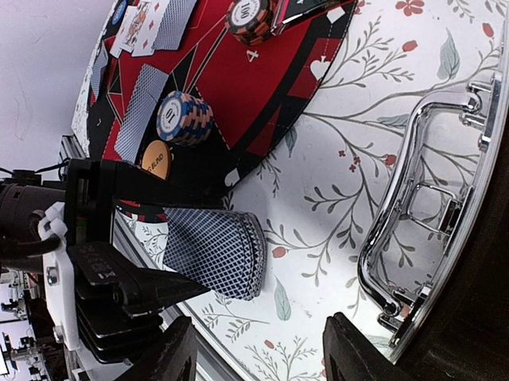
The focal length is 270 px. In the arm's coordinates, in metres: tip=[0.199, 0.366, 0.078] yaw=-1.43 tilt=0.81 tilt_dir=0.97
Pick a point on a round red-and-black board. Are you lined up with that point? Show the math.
Round red-and-black board: pixel (258, 87)
Where the gripper would land if it went straight down: (331, 284)
Error right in the picture ≈ -0.044 m
Error up in the picture ≈ 0.129 m
Picture right, in the arm's axes = (cos(yaw), sin(yaw)) = (cos(-1.43), sin(-1.43)) = (0.140, -0.990)
Picture up, in the arm's axes = (-sin(yaw), cos(yaw)) = (0.990, 0.140)
Move = error right × picture right + error up × picture up = -0.044 × (0.140, -0.990) + 0.129 × (0.990, 0.140) = (0.122, 0.062) m
New position = tip + move = (0.199, 0.366) + (0.122, 0.062) = (0.321, 0.428) m
Distance to move = √(0.122² + 0.062²) = 0.137 m
Lined up (within 0.02 m)? 0.137 ≥ 0.02, so no
